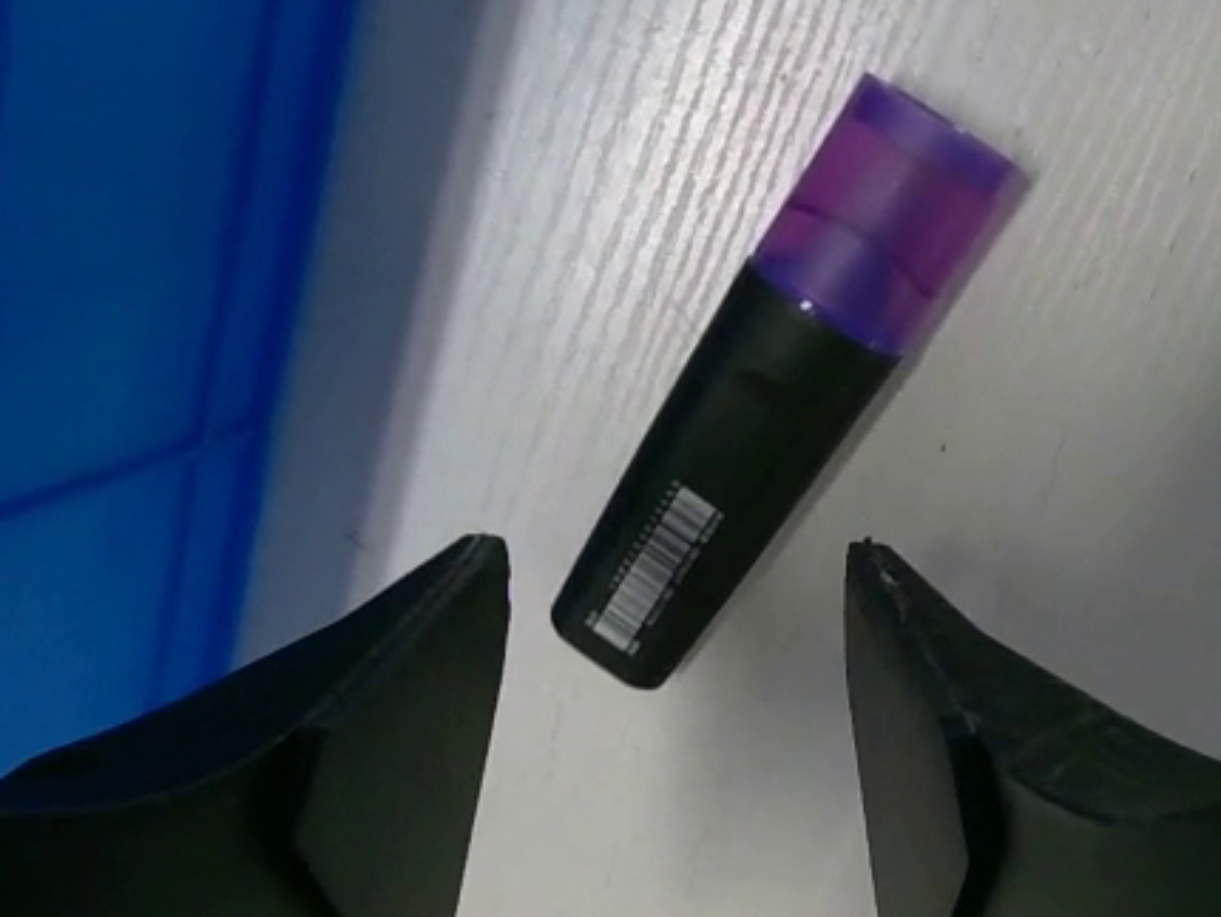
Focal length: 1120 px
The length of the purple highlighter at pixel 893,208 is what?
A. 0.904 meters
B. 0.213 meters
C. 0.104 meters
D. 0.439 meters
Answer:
C
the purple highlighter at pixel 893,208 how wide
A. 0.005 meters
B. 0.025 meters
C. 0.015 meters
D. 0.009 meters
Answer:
B
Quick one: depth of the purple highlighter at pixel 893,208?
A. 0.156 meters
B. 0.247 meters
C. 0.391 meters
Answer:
A
